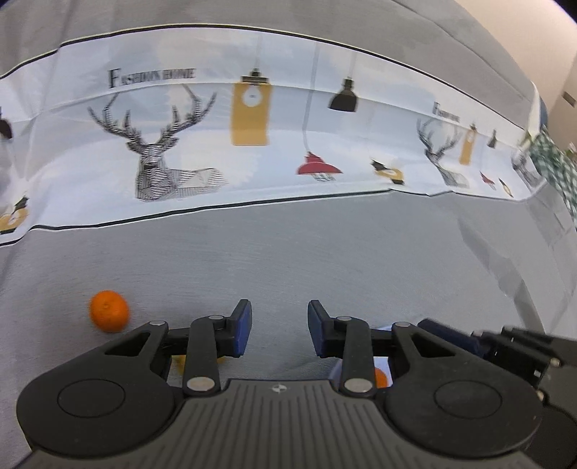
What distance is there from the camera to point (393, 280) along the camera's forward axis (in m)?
0.321

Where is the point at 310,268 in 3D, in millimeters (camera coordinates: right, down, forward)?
(32, 30, 303)

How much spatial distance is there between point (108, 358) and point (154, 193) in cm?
29.4

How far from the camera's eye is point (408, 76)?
416 millimetres

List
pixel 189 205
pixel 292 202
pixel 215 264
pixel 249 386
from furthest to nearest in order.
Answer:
pixel 292 202, pixel 189 205, pixel 215 264, pixel 249 386

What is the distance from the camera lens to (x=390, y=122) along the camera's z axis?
18.86 inches

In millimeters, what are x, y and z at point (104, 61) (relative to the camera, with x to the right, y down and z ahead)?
(-238, -240, 238)

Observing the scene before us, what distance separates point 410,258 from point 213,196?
0.281 m

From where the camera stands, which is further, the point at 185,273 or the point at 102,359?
the point at 185,273

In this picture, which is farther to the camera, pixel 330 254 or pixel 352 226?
pixel 352 226

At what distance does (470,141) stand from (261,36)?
24.81 inches

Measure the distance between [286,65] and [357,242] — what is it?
0.950 feet

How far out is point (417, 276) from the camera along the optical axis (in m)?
0.334

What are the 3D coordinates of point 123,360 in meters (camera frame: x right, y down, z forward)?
(-0.047, 0.035, 0.064)

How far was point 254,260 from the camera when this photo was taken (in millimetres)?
293

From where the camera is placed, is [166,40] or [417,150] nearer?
[166,40]

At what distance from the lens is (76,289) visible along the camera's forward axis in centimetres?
21.2

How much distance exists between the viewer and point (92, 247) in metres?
0.246

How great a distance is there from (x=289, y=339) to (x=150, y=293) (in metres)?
0.144

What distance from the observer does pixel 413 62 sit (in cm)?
39.8

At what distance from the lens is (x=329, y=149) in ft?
1.493

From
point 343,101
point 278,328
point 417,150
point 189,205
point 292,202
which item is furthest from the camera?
point 417,150

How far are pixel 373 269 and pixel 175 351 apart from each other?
0.916ft
